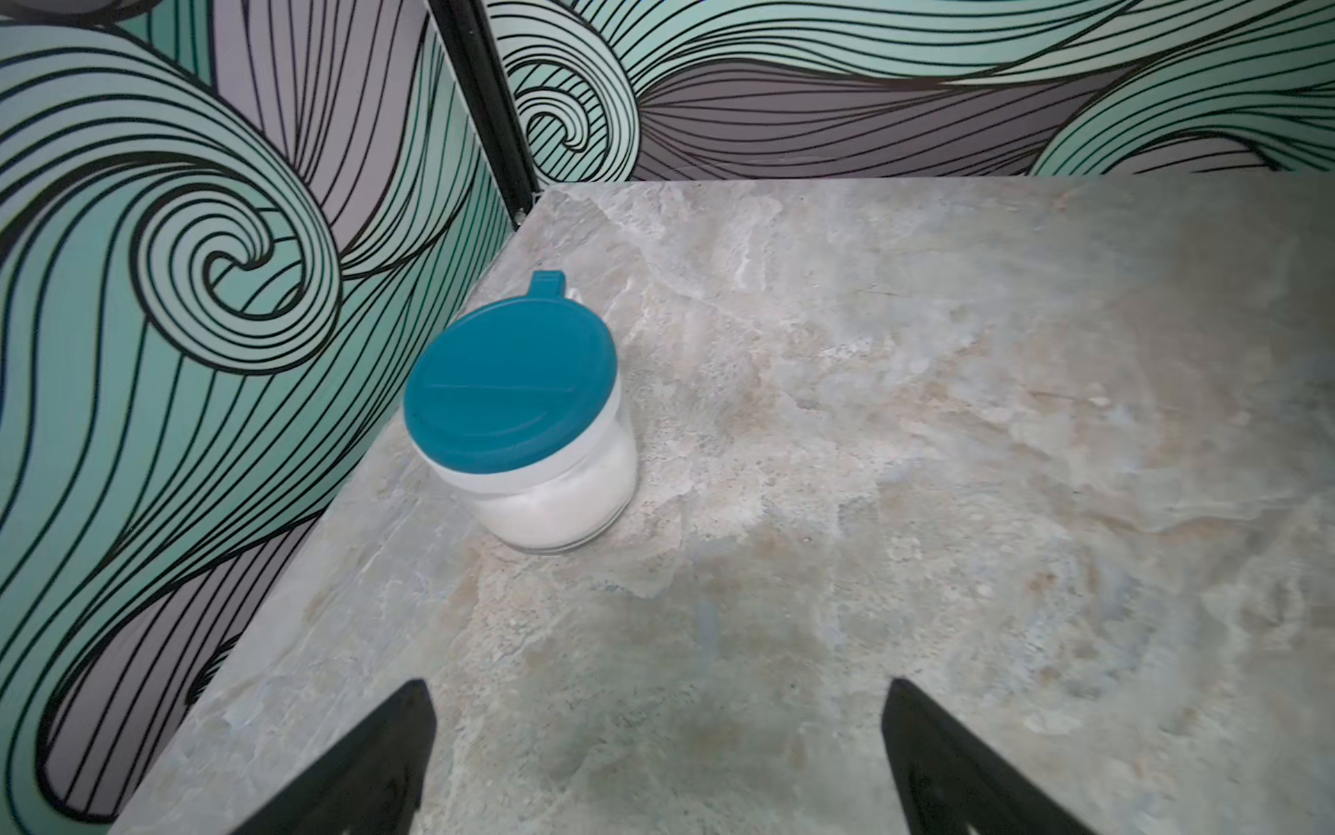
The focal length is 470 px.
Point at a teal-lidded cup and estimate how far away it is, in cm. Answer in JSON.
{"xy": [520, 426], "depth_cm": 16.7}
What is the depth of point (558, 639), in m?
0.200
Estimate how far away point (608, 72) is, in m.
0.393
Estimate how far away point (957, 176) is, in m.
0.386
